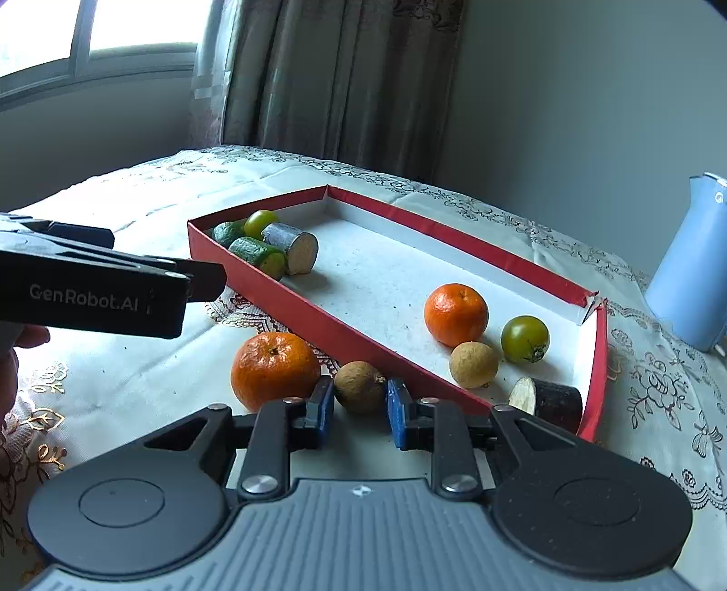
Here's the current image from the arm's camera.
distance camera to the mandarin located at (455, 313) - 0.21 metres
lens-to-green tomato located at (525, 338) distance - 0.21 metres
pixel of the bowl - Can't see any bowl
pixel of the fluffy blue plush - No fluffy blue plush visible
